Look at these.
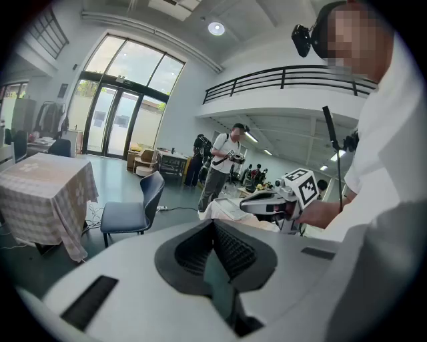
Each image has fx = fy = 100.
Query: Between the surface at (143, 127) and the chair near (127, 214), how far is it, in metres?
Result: 3.63
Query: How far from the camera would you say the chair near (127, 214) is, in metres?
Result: 0.70
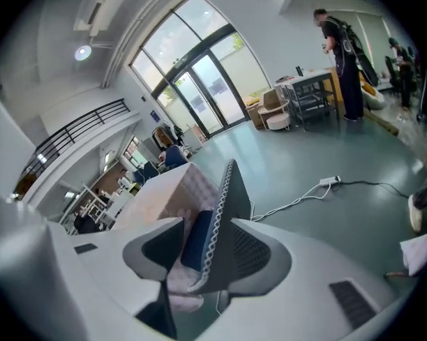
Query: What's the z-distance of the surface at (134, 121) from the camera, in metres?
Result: 3.48
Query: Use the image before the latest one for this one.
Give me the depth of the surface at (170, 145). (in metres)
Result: 3.74
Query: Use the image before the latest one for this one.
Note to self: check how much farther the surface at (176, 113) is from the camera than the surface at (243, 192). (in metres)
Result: 0.88
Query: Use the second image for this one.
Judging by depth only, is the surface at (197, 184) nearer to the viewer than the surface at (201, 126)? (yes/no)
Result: yes
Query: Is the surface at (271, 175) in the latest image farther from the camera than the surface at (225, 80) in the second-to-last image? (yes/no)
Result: no
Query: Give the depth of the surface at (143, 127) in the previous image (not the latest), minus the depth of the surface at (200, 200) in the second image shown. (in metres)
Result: 2.50
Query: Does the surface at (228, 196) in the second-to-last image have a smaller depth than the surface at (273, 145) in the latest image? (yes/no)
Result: no
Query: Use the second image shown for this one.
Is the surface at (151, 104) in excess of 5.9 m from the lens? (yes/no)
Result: no
